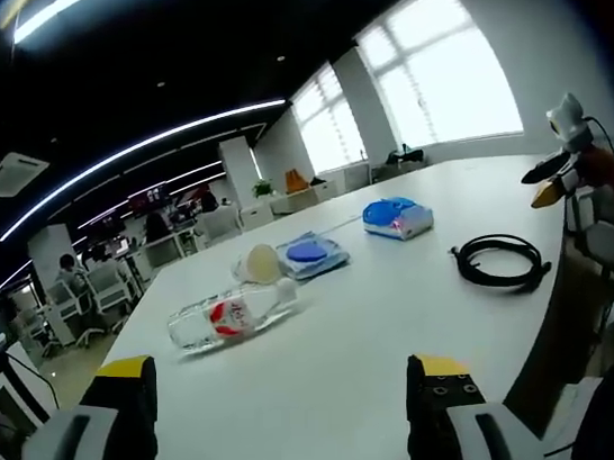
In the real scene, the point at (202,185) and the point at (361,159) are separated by 3.7 m, point to point.
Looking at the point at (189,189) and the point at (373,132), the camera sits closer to the point at (373,132).
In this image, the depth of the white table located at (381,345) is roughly 0.2 m.
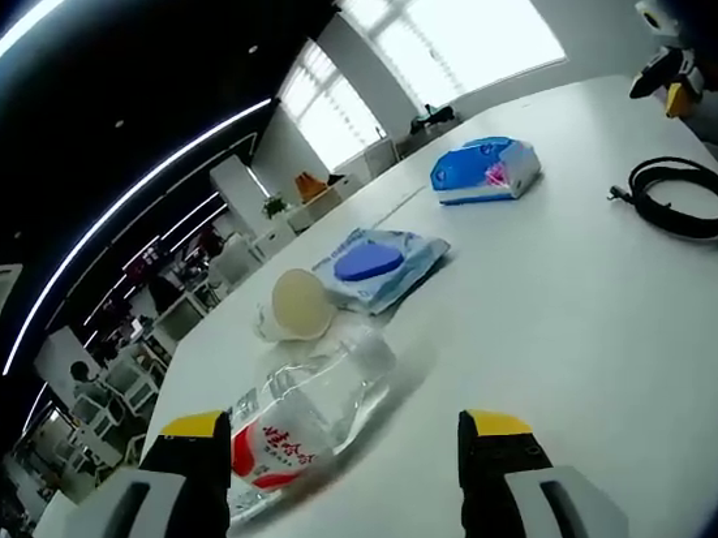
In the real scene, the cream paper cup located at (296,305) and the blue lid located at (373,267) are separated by 0.1 m, point to point.
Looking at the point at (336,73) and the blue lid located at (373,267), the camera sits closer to the blue lid located at (373,267).
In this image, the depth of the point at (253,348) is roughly 0.4 m.
